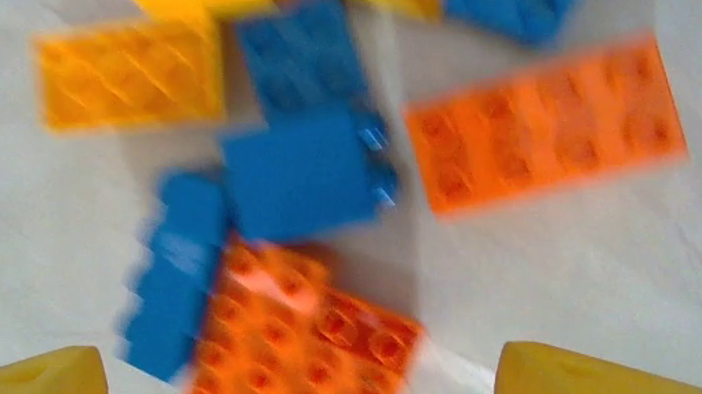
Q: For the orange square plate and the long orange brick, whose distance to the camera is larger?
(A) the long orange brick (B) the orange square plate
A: (B)
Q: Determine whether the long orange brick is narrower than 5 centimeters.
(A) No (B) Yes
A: (B)
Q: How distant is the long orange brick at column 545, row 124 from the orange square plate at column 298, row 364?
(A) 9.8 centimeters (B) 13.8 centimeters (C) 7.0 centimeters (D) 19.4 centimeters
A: (A)
